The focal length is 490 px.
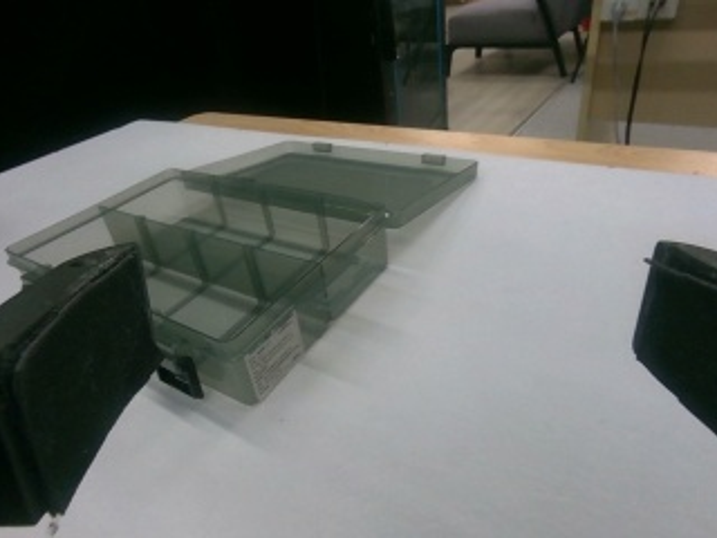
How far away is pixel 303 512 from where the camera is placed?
178 millimetres

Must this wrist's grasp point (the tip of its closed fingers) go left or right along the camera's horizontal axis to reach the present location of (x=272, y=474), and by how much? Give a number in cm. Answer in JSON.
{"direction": "left", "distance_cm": 4.3}

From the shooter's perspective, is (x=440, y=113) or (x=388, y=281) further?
(x=440, y=113)

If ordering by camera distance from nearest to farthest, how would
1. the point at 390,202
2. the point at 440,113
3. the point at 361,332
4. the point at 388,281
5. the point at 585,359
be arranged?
the point at 585,359 < the point at 361,332 < the point at 388,281 < the point at 390,202 < the point at 440,113

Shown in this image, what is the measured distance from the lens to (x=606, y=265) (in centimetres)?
27.4

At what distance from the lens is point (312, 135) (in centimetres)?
57.4

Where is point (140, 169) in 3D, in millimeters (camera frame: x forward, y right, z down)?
(526, -236, -108)

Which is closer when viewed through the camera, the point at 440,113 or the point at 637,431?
the point at 637,431

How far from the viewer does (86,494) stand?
196mm

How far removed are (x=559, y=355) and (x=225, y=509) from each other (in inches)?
6.17

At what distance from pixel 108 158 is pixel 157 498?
0.502 metres

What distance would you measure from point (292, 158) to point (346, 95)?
111.4cm

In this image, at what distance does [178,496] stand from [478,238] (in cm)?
22.4

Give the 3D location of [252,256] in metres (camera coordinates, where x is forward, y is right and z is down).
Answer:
(0.265, -0.058, -0.007)

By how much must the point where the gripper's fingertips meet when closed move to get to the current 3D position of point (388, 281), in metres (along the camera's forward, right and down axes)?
(0.178, 0.009, 0.001)

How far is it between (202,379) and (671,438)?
19.7 cm

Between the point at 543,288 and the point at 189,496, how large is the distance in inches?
7.86

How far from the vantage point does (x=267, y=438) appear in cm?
20.8

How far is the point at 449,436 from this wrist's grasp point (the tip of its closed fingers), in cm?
10.7

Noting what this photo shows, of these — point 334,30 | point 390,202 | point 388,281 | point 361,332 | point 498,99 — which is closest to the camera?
point 361,332

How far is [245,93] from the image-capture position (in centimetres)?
117.6

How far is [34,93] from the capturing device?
81.6 cm

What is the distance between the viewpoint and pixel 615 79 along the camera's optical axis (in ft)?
4.477

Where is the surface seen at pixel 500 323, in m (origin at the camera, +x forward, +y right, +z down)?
(0.247, 0.072, 0.028)

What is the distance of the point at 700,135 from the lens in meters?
1.295

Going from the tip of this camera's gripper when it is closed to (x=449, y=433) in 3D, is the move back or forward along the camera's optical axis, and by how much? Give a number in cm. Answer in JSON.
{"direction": "forward", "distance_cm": 8.5}

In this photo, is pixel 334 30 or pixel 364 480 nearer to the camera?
pixel 364 480
